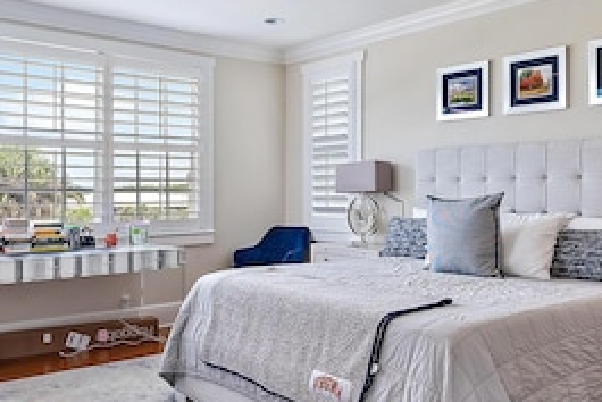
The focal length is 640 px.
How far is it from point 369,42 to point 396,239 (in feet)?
6.14

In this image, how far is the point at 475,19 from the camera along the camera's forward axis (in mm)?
4541

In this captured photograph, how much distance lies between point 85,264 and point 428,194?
2449mm

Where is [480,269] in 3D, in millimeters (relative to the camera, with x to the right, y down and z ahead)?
(969, 366, 3456)

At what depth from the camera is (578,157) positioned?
152 inches

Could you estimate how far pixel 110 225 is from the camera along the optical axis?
16.9 feet

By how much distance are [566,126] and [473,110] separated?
2.27 ft

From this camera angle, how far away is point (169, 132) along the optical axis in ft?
18.1

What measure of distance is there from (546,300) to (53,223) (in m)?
3.35

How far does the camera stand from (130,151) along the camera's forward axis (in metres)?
5.29

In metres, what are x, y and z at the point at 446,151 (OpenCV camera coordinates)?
(1.04, -0.36, 4.58)

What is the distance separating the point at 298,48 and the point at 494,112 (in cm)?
221

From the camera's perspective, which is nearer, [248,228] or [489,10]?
[489,10]

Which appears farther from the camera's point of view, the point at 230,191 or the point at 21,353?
the point at 230,191

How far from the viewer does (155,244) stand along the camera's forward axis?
5.32 metres

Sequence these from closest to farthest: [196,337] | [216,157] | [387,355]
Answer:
[387,355]
[196,337]
[216,157]

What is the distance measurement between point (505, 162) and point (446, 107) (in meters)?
0.69

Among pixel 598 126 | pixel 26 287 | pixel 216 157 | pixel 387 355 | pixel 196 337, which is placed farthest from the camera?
pixel 216 157

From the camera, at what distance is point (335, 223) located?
563cm

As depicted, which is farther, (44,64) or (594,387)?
(44,64)

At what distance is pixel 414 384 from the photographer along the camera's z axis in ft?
6.89

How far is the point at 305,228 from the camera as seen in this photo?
5804mm

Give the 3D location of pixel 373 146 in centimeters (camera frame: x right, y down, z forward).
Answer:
(60, -45, 527)
